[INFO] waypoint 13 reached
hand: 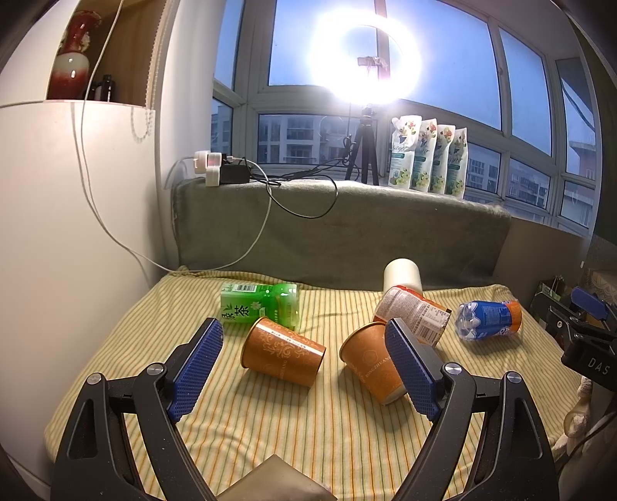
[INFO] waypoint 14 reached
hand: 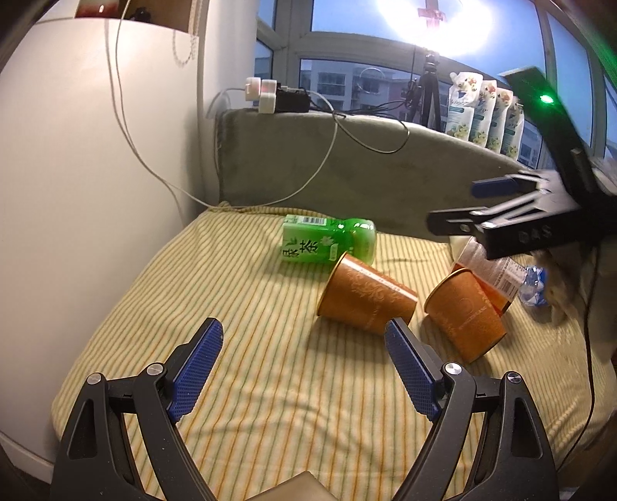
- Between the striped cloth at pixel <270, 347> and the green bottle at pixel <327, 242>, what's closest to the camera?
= striped cloth
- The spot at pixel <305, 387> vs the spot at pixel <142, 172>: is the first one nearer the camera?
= yep
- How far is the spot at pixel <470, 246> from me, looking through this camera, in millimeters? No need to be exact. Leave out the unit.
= 242
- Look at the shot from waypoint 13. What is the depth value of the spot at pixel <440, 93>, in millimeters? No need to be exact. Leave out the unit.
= 964
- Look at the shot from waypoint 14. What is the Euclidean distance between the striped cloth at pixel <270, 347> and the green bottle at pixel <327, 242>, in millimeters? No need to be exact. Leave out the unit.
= 141
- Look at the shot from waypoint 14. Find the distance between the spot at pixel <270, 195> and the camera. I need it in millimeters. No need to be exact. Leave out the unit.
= 465
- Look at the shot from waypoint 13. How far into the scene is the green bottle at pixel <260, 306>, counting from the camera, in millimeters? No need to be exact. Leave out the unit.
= 331
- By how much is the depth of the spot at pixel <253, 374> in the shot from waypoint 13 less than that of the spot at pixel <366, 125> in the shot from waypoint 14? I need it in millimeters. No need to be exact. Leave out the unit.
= 97
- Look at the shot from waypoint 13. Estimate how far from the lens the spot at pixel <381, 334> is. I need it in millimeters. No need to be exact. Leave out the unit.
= 252
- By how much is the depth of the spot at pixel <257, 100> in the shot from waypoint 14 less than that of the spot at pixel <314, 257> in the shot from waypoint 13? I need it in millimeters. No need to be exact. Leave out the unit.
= 125
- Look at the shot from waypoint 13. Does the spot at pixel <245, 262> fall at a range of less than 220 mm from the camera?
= nope
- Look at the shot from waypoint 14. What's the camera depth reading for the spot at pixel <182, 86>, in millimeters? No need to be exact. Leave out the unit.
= 319
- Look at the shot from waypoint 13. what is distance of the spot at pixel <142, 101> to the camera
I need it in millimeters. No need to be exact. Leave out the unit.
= 350
